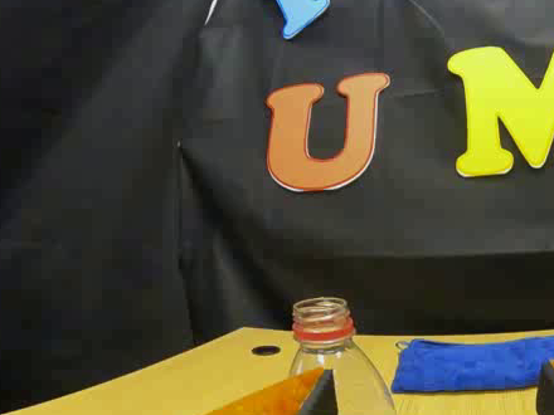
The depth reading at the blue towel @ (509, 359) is 42.3 centimeters.
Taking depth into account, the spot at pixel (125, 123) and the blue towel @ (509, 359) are 93.5 centimeters apart.
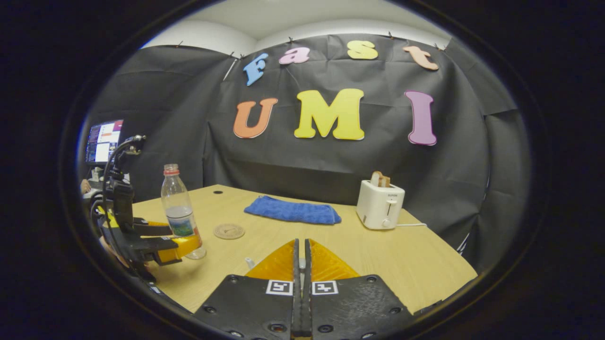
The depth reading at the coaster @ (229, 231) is 39.9 centimeters.
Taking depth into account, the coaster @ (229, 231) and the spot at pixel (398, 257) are 48.0 centimeters apart.
